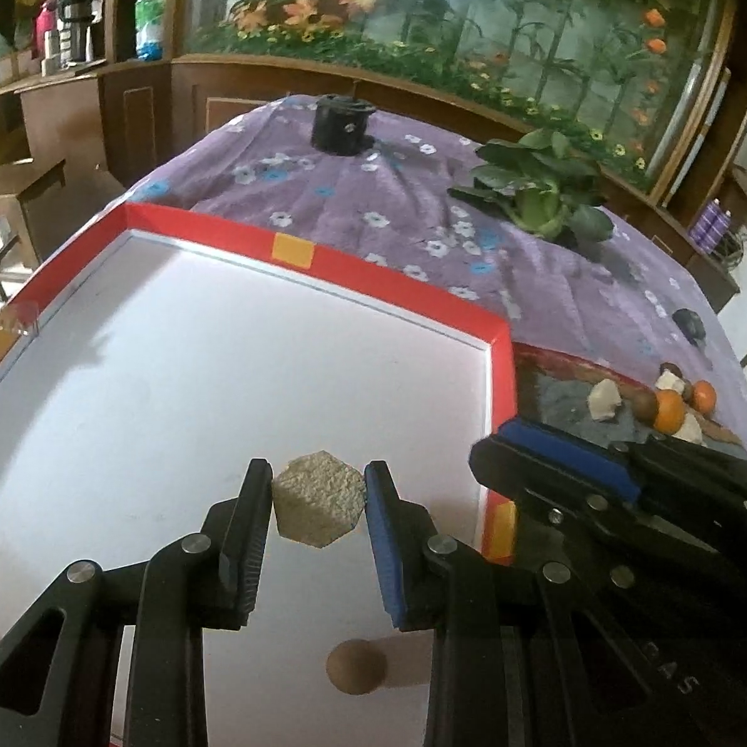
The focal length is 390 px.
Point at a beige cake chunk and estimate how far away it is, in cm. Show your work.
Position in the image: (319, 497)
Endpoints: (312, 453), (327, 544)
Size in pixels = sqrt((327 - 312)^2 + (544 - 453)^2) = 92 px
True size ≈ 2.8 cm
Distance = focal length * true size / size in pixels = 390 * 2.8 / 92 = 11.9 cm
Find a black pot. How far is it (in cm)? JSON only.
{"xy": [340, 121], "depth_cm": 34.5}
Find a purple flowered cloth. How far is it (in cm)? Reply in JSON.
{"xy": [604, 307], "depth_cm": 29.5}
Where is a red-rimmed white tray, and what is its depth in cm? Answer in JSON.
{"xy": [194, 344], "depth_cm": 19.1}
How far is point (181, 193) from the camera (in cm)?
27.3
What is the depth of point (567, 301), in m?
0.282
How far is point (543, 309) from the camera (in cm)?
27.1
